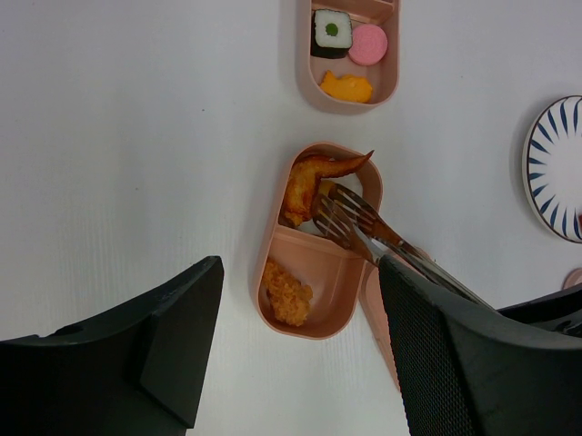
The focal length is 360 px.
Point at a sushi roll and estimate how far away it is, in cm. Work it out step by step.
Location: (330, 24)
Endpoints: (312, 34), (351, 34)
Apparent span = 351 - 312 = 39 px
Actual span ≈ 4.1 cm
Depth = focal length * actual span / apparent span = 360 * 4.1 / 39 = 37.8 cm
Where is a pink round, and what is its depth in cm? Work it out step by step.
Location: (368, 49)
Endpoints: (364, 66), (373, 25)
Apparent span = sqrt((373 - 364)^2 + (66 - 25)^2) = 42 px
Actual span ≈ 4.4 cm
Depth = focal length * actual span / apparent span = 360 * 4.4 / 42 = 37.7 cm
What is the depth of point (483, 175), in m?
0.451
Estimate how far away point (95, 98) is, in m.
0.326
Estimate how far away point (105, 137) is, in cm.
32.8
